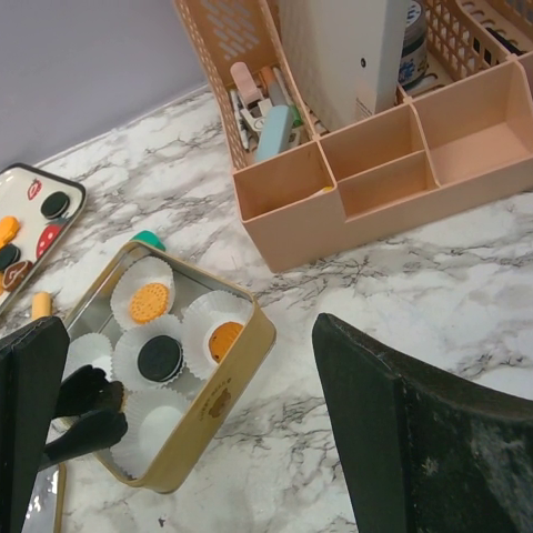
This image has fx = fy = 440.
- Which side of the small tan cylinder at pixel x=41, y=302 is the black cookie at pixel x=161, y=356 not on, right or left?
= left
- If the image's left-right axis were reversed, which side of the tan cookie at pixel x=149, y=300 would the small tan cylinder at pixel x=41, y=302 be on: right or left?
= right
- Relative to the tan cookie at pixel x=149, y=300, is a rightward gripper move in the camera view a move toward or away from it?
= away from
